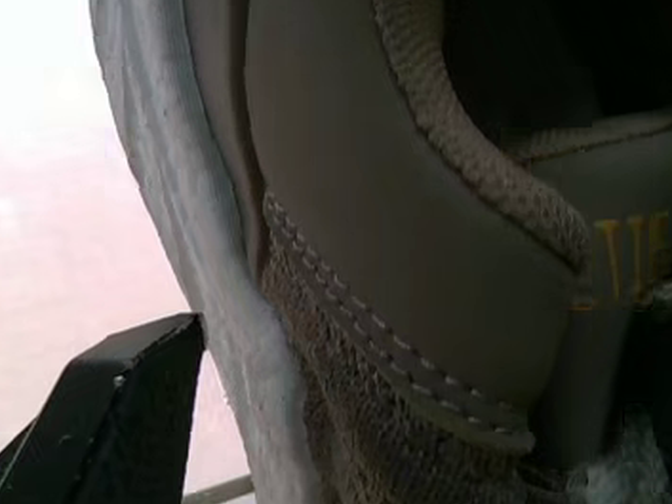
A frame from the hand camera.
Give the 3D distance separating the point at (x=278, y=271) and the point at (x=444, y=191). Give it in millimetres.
The point at (x=444, y=191) lies at a distance from the point at (x=278, y=271) of about 28 mm.
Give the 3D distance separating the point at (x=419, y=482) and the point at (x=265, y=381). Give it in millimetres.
The point at (x=265, y=381) lies at a distance from the point at (x=419, y=482) of about 27 mm.
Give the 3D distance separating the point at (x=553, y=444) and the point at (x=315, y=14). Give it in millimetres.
The point at (x=315, y=14) lies at a distance from the point at (x=553, y=444) of about 54 mm.
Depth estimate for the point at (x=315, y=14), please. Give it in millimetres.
The point at (x=315, y=14) has a depth from the camera of 73 mm.
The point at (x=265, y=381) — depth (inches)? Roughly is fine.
The depth of the point at (x=265, y=381) is 4 in.
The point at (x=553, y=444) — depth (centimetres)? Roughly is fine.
From where the picture was taken, the point at (x=553, y=444) is about 8 cm away.
